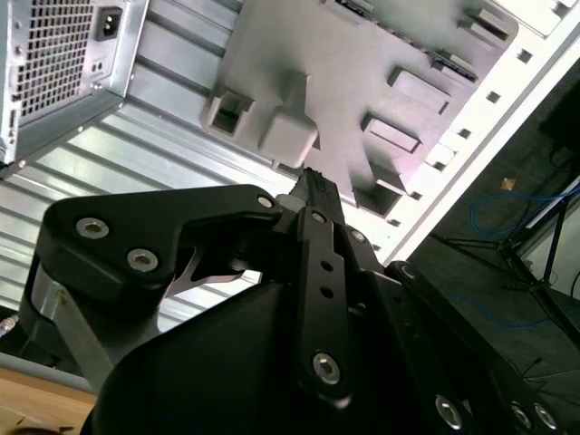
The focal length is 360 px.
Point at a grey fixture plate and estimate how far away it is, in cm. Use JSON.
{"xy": [351, 58], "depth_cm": 31.4}
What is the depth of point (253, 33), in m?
0.308
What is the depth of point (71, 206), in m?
0.079
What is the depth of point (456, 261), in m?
1.443
